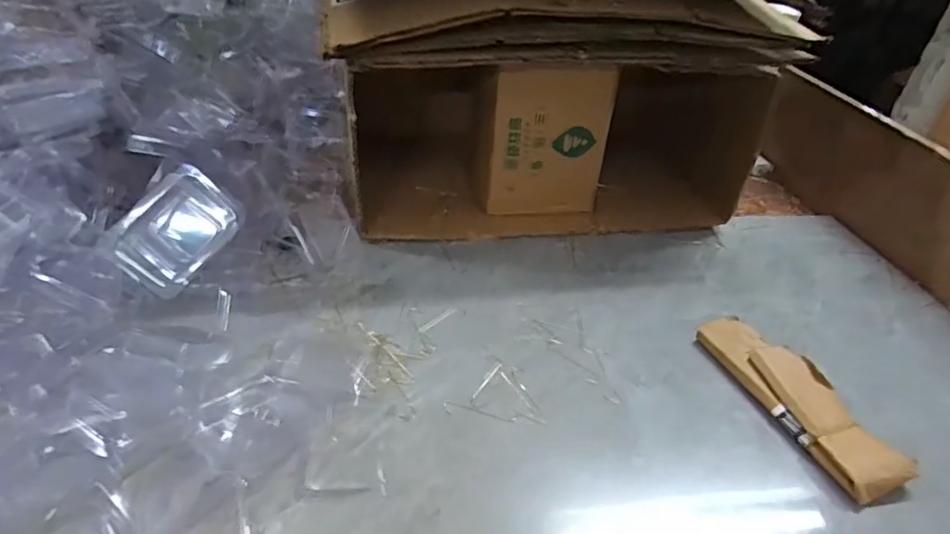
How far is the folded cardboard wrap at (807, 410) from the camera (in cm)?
51.4
